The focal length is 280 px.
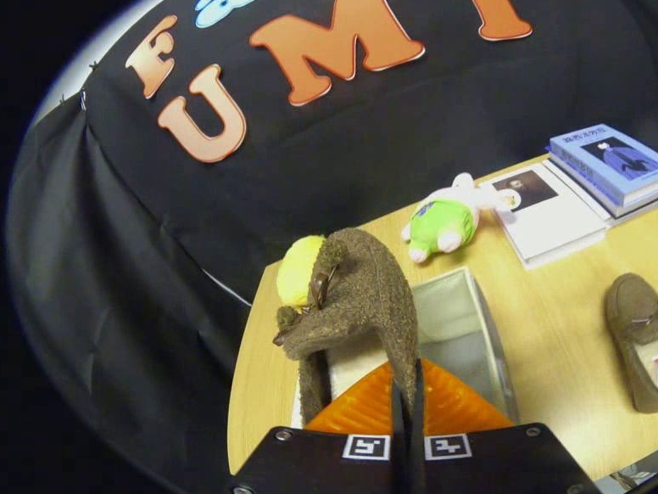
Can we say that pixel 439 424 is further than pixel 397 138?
No

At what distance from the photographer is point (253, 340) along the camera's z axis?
0.671 meters

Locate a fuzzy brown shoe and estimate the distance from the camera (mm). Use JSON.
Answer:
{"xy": [354, 311], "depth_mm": 138}

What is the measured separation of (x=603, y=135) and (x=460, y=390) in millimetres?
633

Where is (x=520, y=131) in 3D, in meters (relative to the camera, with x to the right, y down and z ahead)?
(0.483, -0.366, 0.550)

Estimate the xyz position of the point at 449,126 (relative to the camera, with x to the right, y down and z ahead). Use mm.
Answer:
(287, -357, 598)

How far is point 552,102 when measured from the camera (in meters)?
0.462

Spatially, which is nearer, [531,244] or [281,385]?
[531,244]

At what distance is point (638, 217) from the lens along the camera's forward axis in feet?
0.829

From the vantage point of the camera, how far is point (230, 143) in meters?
0.735

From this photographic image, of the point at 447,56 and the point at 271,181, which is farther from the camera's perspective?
the point at 271,181

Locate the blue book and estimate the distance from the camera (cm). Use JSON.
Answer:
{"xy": [613, 162], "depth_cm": 26.1}

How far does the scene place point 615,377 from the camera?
156mm

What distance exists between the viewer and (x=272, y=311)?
2.343ft

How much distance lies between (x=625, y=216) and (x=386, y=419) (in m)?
0.505

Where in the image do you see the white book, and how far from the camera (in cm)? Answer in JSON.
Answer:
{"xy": [549, 221], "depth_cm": 35.0}

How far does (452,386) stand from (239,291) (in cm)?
122.7

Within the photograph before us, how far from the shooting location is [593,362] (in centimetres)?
19.1

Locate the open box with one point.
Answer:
(482,336)

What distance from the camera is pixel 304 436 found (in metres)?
0.070

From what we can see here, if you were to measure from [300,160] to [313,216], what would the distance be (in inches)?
8.13
